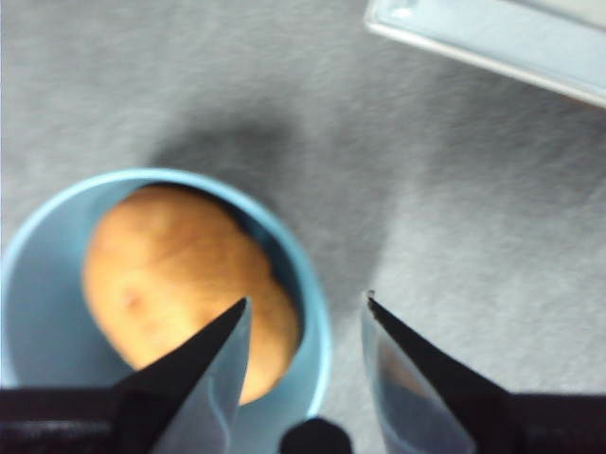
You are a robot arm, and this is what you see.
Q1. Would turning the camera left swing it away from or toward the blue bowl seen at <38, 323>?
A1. toward

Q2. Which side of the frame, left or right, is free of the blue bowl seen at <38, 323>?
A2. right

